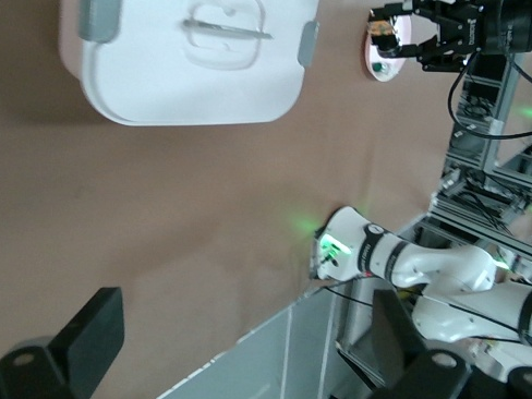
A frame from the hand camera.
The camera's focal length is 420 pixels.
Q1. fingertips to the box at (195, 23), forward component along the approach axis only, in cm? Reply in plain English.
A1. The box at (195, 23) lies ahead of the gripper tips, along the gripper axis, by 32.2 cm.

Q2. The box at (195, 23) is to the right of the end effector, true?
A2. nope

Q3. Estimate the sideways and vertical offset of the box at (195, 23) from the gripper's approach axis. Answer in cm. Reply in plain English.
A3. The sideways and vertical offset from the gripper's axis to the box at (195, 23) is 7.7 cm to the left and 17.9 cm up.

